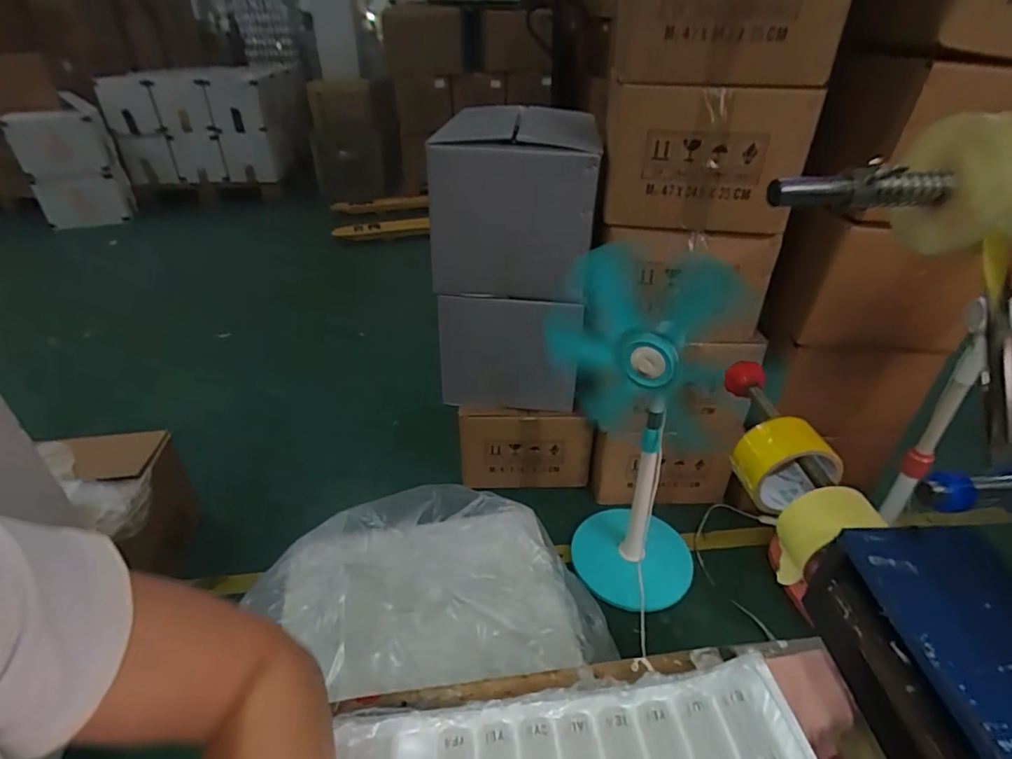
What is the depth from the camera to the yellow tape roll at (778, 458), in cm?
55.1
